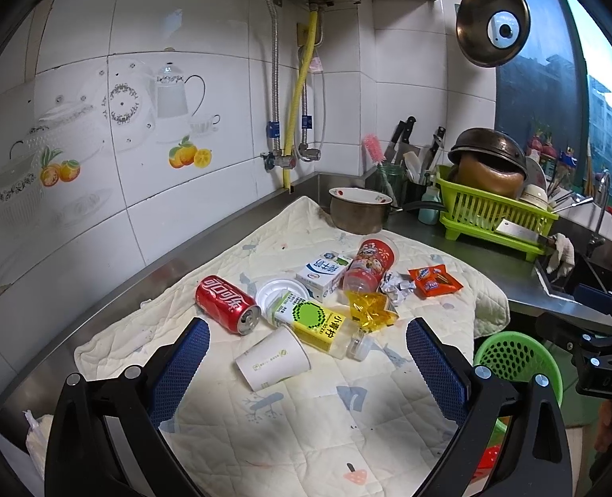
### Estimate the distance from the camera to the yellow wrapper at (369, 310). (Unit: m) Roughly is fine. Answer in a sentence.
Its depth is about 0.35 m.

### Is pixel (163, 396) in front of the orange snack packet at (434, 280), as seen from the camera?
yes

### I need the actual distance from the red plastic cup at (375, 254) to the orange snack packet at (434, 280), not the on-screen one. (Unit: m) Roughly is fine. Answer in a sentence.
The distance is about 0.13 m.

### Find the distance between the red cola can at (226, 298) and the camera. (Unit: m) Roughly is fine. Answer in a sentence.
It's roughly 0.37 m from the lens.

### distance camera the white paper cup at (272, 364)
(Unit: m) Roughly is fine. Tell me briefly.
Approximately 0.28 m.

